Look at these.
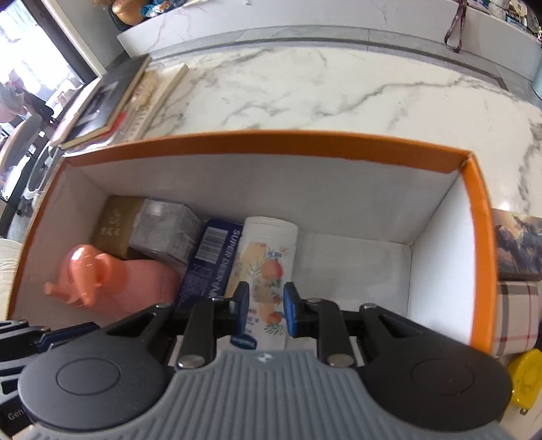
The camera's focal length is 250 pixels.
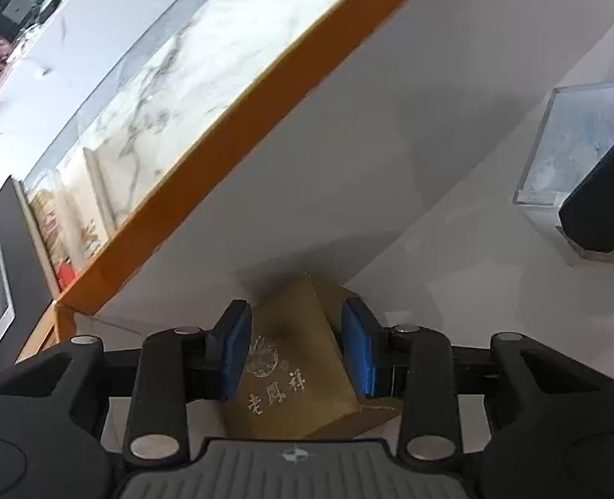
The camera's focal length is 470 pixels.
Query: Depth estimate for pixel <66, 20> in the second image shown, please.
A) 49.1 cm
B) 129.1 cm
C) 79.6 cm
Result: B
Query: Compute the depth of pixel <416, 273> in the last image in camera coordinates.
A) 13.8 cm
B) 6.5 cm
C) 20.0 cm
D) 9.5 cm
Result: C
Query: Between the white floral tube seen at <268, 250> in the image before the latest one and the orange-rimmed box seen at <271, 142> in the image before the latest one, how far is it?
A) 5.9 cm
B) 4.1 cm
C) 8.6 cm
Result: C
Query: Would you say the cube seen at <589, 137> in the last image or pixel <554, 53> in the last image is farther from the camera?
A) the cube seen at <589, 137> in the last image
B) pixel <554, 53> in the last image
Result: B
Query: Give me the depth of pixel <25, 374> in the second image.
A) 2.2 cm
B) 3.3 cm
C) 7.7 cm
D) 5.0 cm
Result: C
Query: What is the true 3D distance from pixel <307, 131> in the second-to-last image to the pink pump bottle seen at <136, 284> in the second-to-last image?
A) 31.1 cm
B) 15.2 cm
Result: B
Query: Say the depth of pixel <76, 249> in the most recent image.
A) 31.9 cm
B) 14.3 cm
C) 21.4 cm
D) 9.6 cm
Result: A
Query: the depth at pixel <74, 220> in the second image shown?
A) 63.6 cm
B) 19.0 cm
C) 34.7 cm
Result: C
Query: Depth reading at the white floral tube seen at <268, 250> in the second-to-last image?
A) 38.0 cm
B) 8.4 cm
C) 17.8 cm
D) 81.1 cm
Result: C
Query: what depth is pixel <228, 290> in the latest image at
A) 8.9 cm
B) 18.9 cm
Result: B
